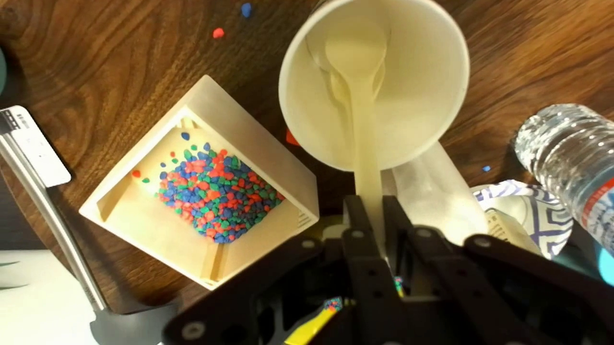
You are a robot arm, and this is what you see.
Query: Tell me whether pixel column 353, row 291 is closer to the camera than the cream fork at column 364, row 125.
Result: yes
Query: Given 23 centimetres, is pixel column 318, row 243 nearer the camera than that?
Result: yes
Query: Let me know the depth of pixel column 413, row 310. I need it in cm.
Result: 9.0 centimetres
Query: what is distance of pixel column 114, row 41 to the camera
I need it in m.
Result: 0.256 metres
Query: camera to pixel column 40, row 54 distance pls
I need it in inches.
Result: 10.2 inches
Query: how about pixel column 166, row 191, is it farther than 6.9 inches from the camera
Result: yes
